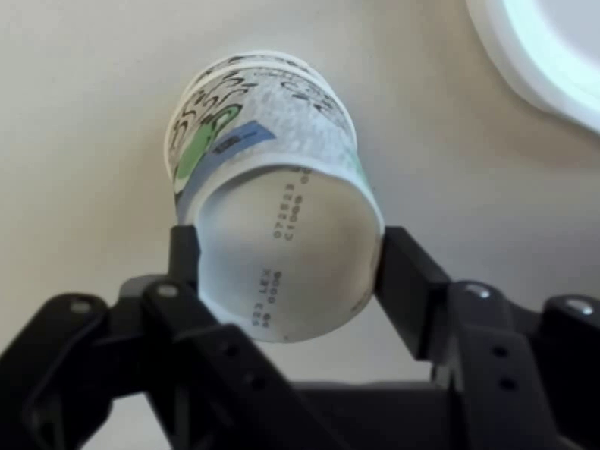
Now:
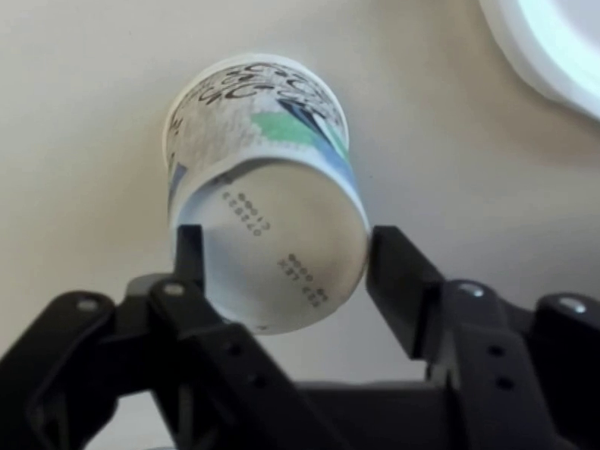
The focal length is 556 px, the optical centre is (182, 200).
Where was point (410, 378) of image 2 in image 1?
[413, 378]
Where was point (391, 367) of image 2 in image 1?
[397, 366]
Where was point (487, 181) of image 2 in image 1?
[483, 187]
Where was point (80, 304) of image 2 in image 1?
on the gripper
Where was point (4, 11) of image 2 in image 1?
[13, 43]
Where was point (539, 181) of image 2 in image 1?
[534, 186]
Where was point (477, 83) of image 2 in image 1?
[470, 95]
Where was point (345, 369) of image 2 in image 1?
[352, 369]
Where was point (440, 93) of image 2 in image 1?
[434, 106]
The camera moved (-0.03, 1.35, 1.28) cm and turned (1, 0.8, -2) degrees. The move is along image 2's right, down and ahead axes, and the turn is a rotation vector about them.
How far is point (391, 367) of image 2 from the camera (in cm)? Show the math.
In image 1: (397, 366)
Lens distortion: small
With the camera's turn undone = (397, 366) rotated by (-1, -0.8, 2) degrees = (383, 383)
Shift in y = 383 - 367 = 16 px
Pixels from centre = 383 - 200 = 183 px
Depth = (focal length * move down - pixels from centre * move ahead) / shift = (556 * 1.35 - 183 * 1.28) / 16 = (750.6 - 234.24) / 16 = 516.36 / 16 = 32.3 cm
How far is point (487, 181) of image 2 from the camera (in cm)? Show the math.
In image 1: (483, 187)
Lens distortion: small
With the camera's turn undone = (483, 187) rotated by (-1, -0.8, 2) degrees = (473, 207)
Shift in y = 207 - 181 = 26 px
Pixels from centre = 207 - 200 = 7 px
Depth = (focal length * move down - pixels from centre * move ahead) / shift = (556 * 1.35 - 7 * 1.28) / 26 = (750.6 - 8.96) / 26 = 741.64 / 26 = 28.5 cm
